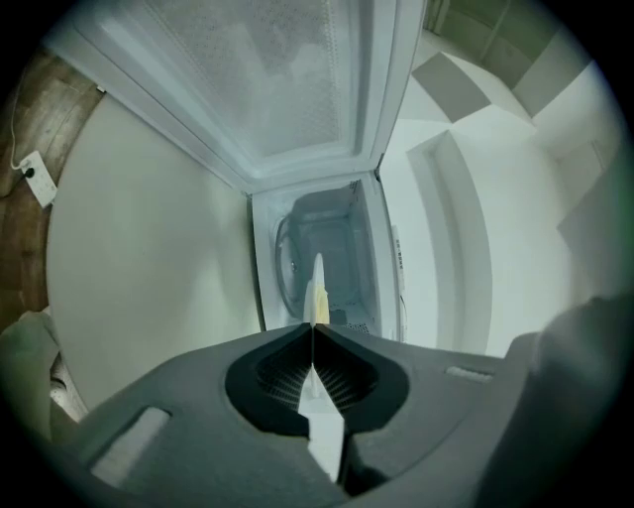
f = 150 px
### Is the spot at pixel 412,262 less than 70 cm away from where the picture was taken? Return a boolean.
true

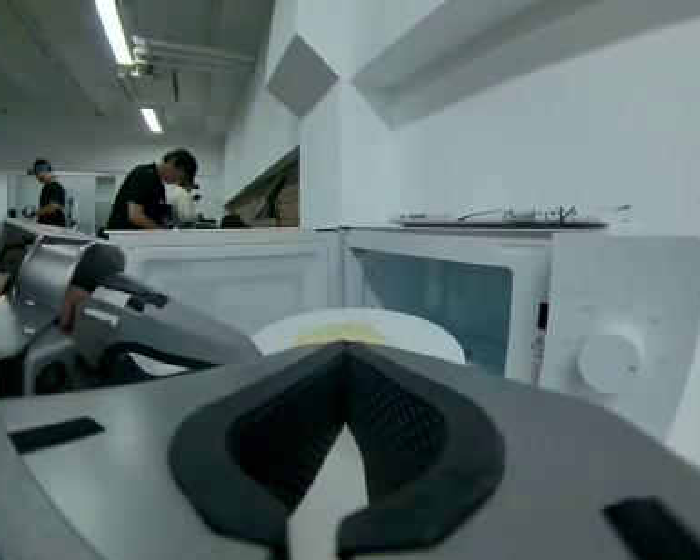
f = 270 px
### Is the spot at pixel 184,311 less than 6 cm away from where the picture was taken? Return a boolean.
false

